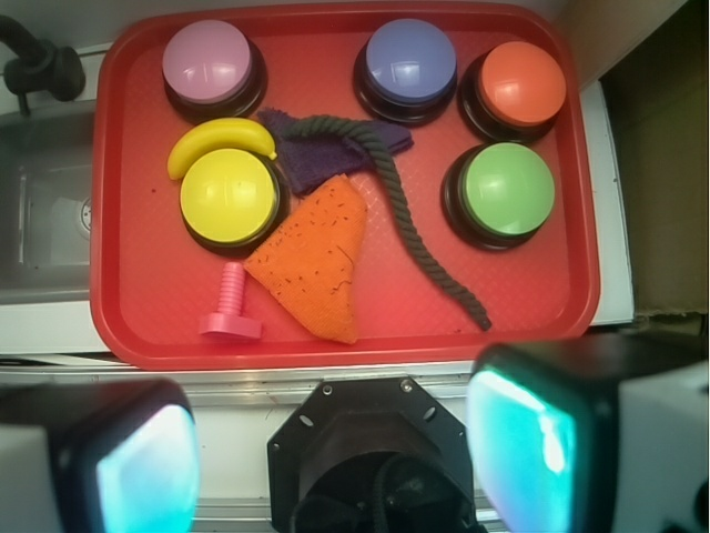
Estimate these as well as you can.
Find the distance between the pink button @ [206, 61] and the camera. I need it in centimetres. Round it.
28 centimeters

Is the gap between the camera and the yellow button @ [230, 194] smaller than 20 centimeters? True or false?
False

Is the orange button @ [521, 84] more distant from the camera than 20 centimeters? True or false?
True

